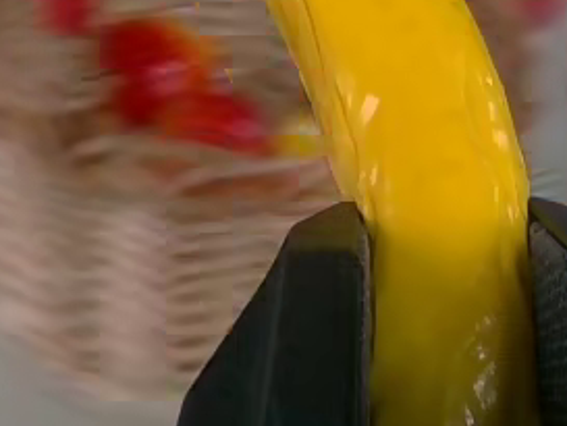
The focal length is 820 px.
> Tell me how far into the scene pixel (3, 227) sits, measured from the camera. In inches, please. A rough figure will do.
approx. 9 in
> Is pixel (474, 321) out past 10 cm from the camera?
no
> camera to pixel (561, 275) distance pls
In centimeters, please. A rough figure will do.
approx. 8 cm
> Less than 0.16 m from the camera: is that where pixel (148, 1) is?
no
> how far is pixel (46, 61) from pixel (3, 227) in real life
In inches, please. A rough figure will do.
approx. 2 in
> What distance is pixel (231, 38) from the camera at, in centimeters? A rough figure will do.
approx. 37 cm
